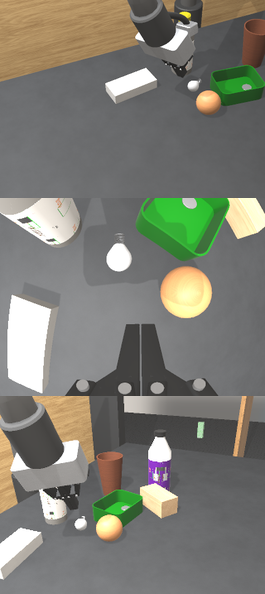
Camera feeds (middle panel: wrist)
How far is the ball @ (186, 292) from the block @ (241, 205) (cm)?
16.0
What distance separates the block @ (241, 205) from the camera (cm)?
14.8
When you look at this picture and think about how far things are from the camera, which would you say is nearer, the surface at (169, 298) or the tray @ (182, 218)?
surface at (169, 298)
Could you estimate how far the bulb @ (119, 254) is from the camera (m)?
0.150
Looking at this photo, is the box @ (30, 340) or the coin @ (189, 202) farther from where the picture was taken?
coin
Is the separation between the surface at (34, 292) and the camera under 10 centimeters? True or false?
false
